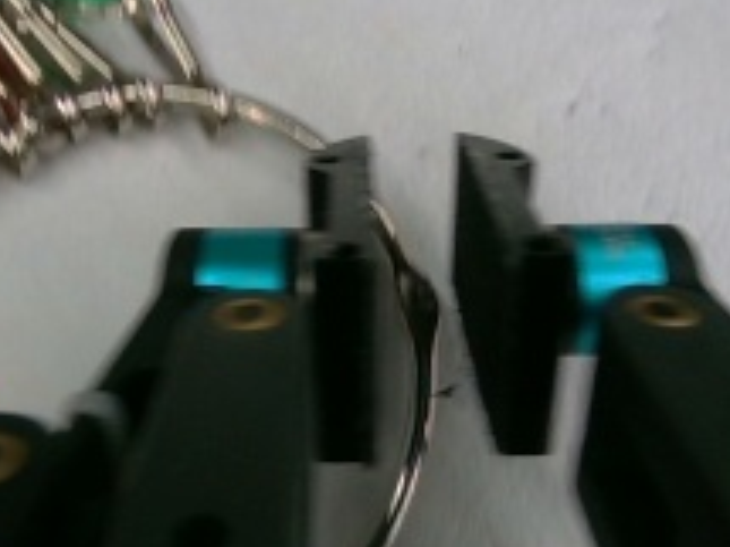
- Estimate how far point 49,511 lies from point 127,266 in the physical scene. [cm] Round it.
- 6 centimetres
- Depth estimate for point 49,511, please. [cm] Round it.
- 5 centimetres
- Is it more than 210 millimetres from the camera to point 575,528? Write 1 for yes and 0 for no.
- 0
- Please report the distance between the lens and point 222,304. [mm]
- 74 millimetres
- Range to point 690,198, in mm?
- 120 millimetres
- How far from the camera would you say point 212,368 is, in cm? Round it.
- 7 centimetres
